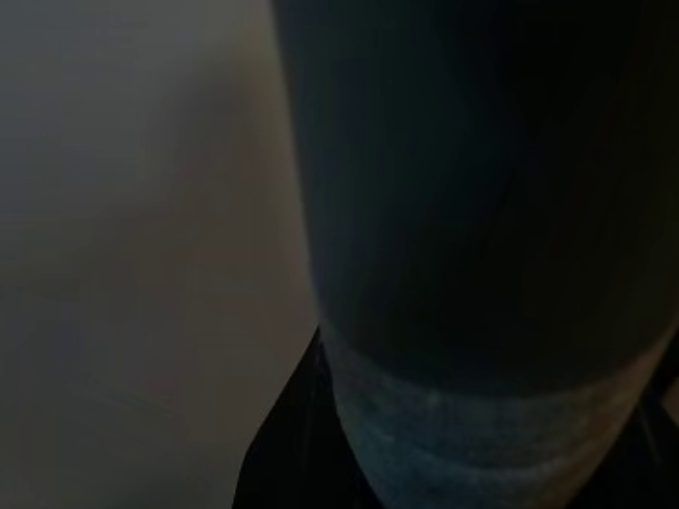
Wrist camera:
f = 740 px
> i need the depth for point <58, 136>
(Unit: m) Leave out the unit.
0.217
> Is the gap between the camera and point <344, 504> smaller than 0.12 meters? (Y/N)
Y.
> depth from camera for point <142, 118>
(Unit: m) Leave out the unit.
0.219
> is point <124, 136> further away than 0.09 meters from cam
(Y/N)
Y.
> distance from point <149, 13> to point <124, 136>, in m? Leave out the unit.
0.042
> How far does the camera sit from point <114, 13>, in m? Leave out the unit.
0.192
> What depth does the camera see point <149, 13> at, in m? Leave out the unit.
0.194
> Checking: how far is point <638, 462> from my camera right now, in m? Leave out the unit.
0.068
